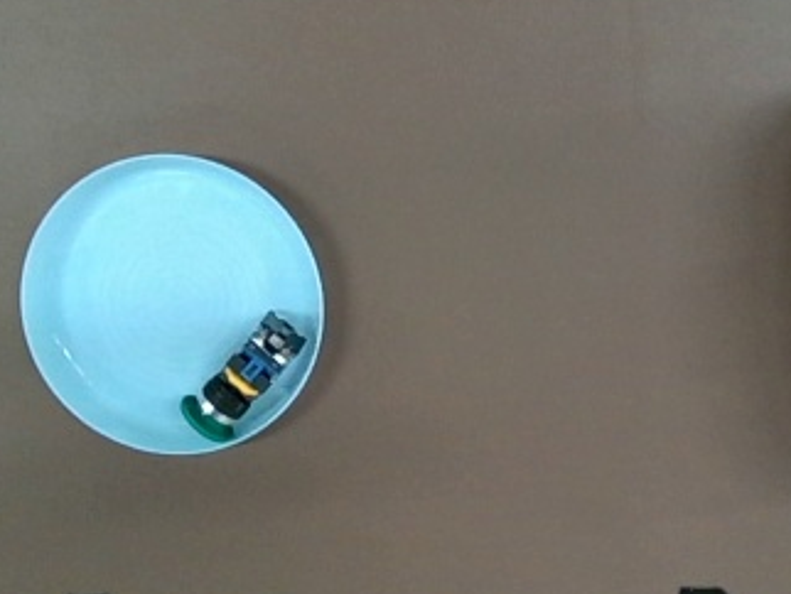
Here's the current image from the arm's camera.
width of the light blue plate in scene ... 18 cm
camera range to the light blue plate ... 59 cm
